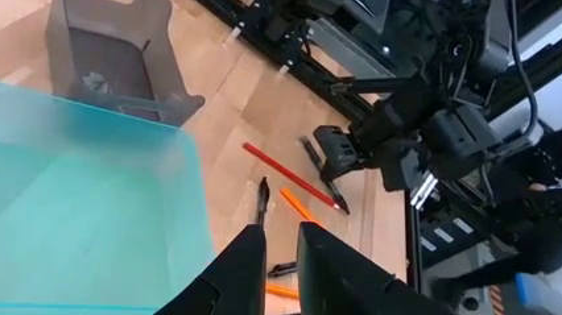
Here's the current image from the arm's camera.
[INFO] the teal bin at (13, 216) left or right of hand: left
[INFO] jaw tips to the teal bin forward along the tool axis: 0.226 metres
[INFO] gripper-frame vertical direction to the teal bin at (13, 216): down
